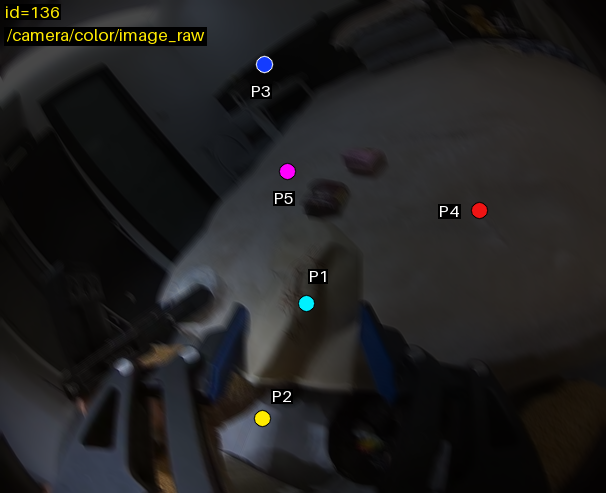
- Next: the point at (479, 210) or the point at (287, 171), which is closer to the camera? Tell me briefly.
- The point at (479, 210) sits closer.
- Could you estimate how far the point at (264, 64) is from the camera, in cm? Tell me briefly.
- I'd estimate 157.7 cm.
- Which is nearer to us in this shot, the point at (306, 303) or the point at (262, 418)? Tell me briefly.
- The point at (306, 303) is closer to the camera.
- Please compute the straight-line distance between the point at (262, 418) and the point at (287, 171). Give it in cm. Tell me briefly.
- Around 76.2 cm, point to point.
